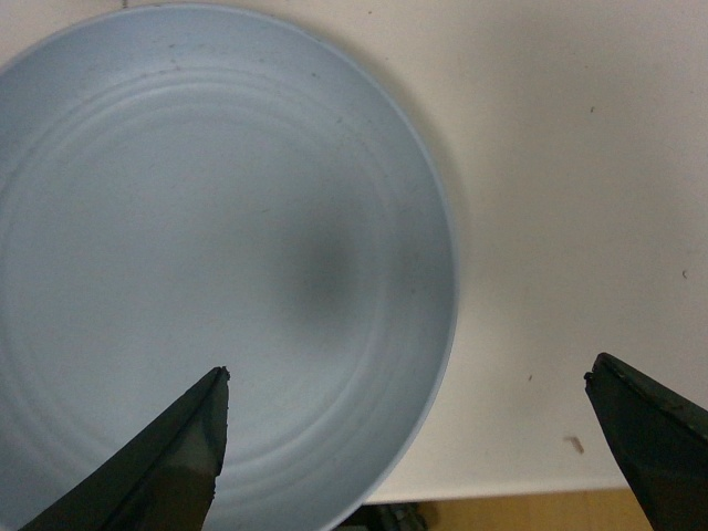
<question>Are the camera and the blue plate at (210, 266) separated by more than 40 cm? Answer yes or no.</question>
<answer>No.</answer>
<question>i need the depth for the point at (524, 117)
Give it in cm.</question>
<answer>The camera is 20.3 cm from the point at (524, 117).</answer>
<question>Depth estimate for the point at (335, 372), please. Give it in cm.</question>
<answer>I'd say 18.9 cm.</answer>
